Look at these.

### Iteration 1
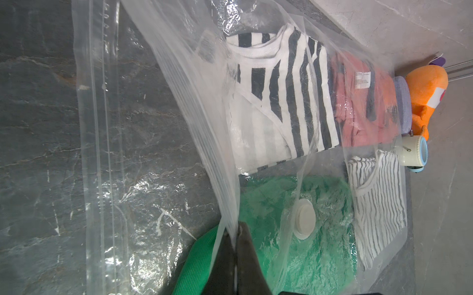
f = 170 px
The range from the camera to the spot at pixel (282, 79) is 255 mm.
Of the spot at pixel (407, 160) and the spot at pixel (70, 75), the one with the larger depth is the spot at pixel (407, 160).
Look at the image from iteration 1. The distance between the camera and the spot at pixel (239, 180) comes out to 205 mm.

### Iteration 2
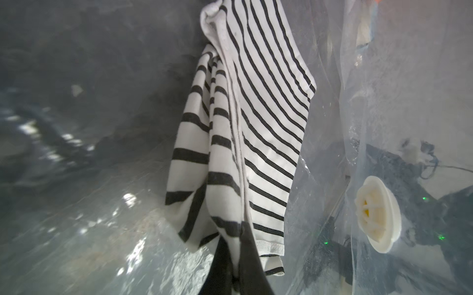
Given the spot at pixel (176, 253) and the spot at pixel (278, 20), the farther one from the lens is the spot at pixel (278, 20).
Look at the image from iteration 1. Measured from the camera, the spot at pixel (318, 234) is 260 mm away.
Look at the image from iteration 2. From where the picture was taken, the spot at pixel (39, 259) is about 91 mm away.
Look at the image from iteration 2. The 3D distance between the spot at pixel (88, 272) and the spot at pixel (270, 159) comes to 172 mm.
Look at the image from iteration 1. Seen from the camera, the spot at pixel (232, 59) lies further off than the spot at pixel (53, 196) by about 81 mm.
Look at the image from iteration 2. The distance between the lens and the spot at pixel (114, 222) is 114 mm.
